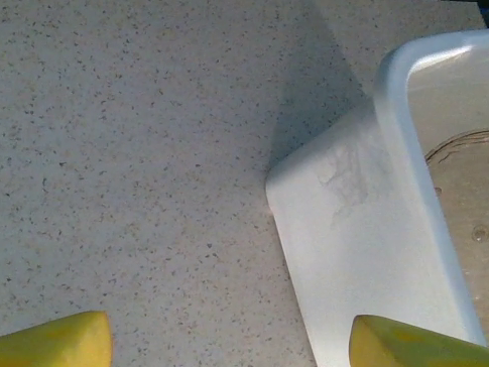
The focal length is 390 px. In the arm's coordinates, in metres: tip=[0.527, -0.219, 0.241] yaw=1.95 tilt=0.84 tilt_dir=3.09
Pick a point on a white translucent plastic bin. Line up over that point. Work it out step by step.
White translucent plastic bin: at (368, 247)
Going straight down, the gripper lands at: (104, 310)
Error right in the picture ≈ 0.137 m
Error up in the picture ≈ 0.039 m
Picture right, in the arm's axes = (cos(yaw), sin(yaw)) = (cos(1.95), sin(1.95)) = (-0.370, 0.929)
Picture up, in the arm's axes = (-sin(yaw), cos(yaw)) = (-0.929, -0.370)
Move = error right * picture right + error up * picture up = 0.137 * (-0.370, 0.929) + 0.039 * (-0.929, -0.370) = (-0.087, 0.113) m
Goal = tip + move = (0.527, -0.219) + (-0.087, 0.113) = (0.440, -0.106) m
Length of the move = sqrt((-0.087)^2 + 0.113^2) = 0.143 m
Lined up already (within 0.02 m)? 0.143 >= 0.02, so no
